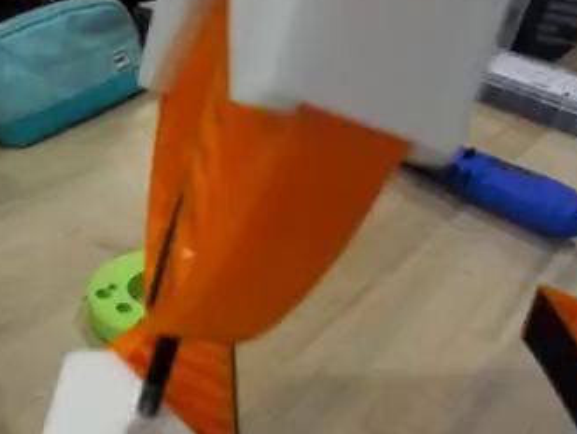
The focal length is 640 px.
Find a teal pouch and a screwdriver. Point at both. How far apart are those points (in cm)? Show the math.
Teal pouch: pixel (42, 70), depth ≈ 58.8 cm
Screwdriver: pixel (513, 193), depth ≈ 54.8 cm
Difference across the image ≈ 43.3 cm
Depth difference = 58.8 - 54.8 = 4.0 cm
Total distance = √(difference across the image² + depth difference²) = √(43.3² + 4.0²) = 43.5 cm
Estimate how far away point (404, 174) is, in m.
0.627
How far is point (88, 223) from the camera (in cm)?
50.1
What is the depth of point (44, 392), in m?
0.363
